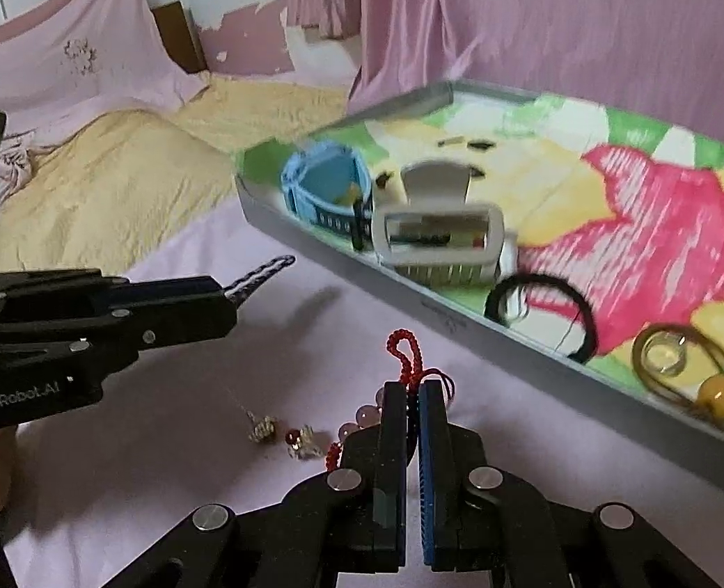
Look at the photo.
What margin of depth does the point at (167, 93) have over the point at (606, 80)? [centimeters]
115.4 centimeters
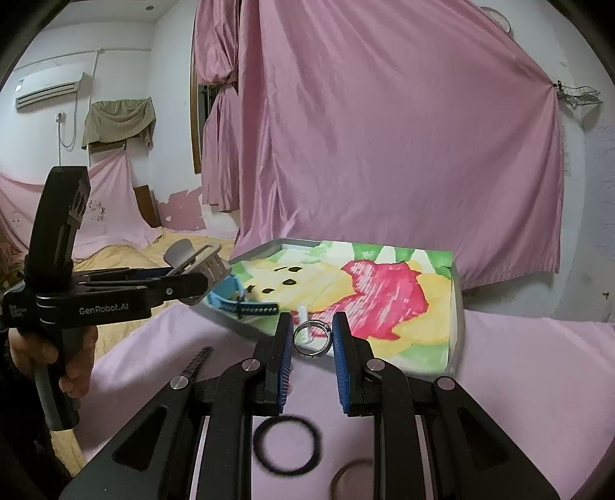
What margin of depth does the point at (333, 440) have over the point at (269, 343)? [centimeters]
4.8 centimeters
